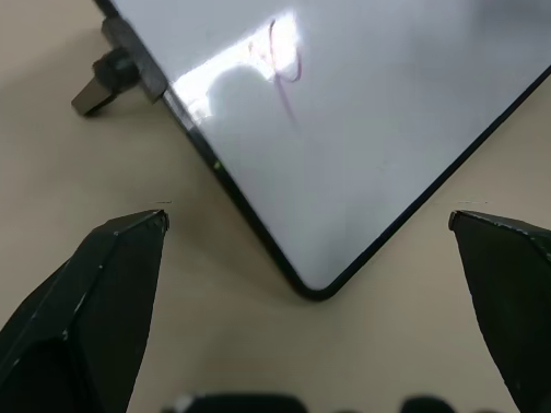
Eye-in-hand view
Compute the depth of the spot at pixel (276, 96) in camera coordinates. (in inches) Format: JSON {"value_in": 6.7}
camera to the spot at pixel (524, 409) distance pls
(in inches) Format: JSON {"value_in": 3.0}
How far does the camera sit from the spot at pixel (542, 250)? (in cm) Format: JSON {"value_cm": 7.2}
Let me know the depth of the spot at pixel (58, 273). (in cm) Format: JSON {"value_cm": 6.9}
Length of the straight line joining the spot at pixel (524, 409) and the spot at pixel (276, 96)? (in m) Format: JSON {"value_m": 0.130}
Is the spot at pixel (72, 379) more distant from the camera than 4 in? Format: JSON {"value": false}
